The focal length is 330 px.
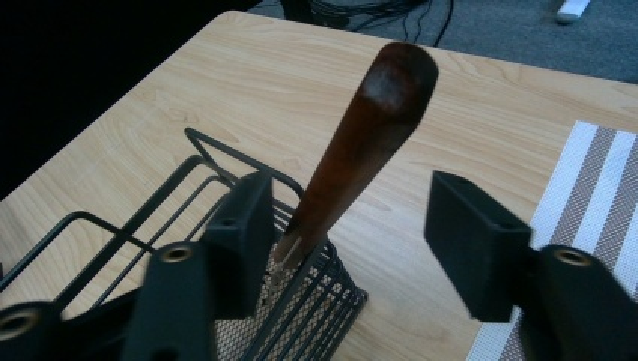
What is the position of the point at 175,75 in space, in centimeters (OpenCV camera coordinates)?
(-19.7, -14.4, 44.9)

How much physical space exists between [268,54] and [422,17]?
1.212 meters

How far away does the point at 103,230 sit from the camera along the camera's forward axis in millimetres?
324

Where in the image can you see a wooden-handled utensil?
[361,151]

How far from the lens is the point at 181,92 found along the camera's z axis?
16.61 inches

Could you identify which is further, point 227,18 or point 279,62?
point 227,18

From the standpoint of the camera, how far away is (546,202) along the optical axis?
0.226m

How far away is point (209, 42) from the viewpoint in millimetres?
475

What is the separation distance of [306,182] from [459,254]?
0.698ft

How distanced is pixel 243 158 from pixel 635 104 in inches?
12.31

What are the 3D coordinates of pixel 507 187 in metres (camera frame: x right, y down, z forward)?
(0.140, 0.005, 0.240)

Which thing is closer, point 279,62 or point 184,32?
point 279,62

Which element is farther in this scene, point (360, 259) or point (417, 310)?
point (360, 259)

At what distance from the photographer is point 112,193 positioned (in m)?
0.351

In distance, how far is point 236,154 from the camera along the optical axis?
0.097 metres

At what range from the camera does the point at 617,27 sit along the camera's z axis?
42.32 inches

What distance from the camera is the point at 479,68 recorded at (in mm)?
313

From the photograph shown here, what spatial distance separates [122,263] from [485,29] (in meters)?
1.404
